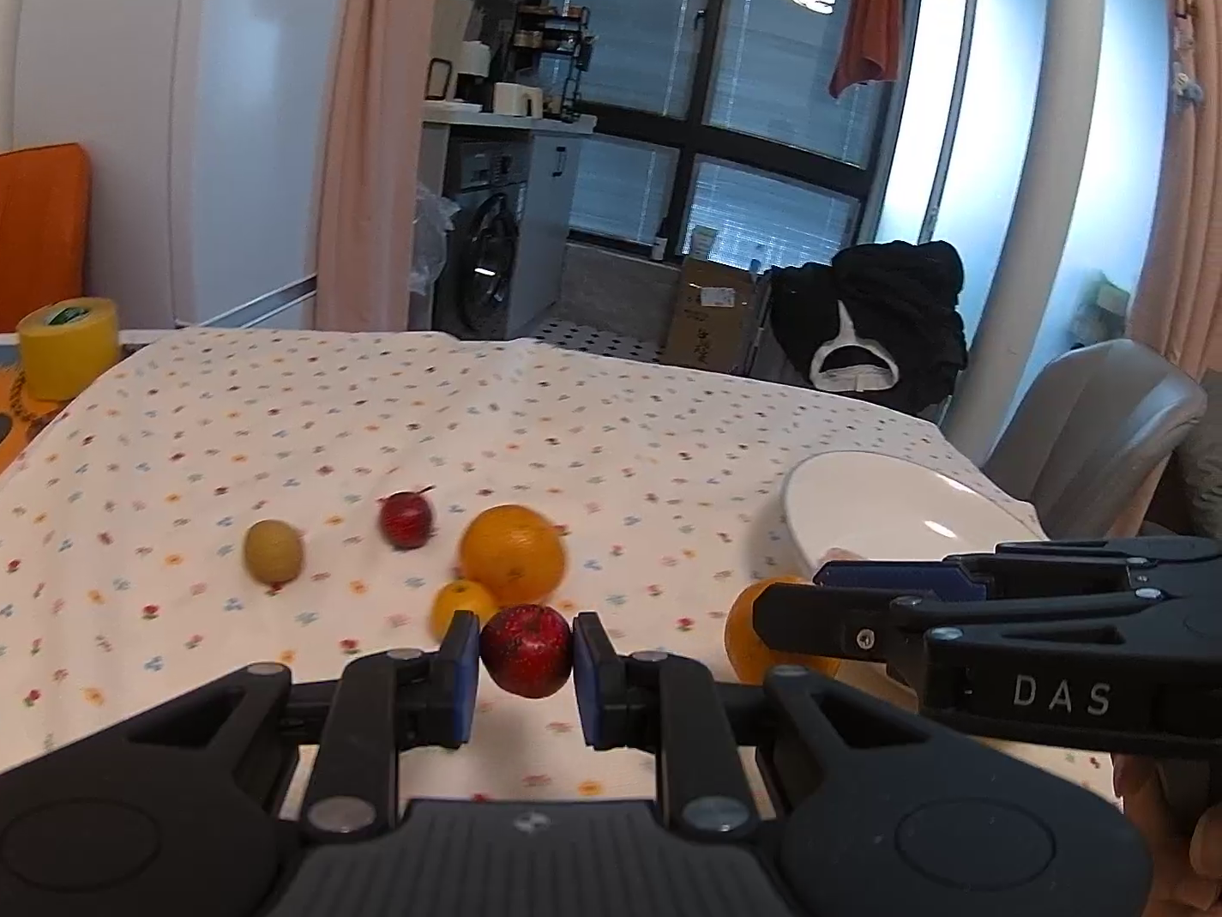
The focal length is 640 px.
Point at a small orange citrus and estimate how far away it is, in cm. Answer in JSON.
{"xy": [509, 547], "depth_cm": 24.6}
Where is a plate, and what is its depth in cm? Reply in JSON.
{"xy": [847, 504], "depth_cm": 33.4}
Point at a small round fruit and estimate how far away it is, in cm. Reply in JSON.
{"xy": [271, 547], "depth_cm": 24.5}
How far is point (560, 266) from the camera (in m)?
2.72
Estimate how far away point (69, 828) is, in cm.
4.7
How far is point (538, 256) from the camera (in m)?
2.37
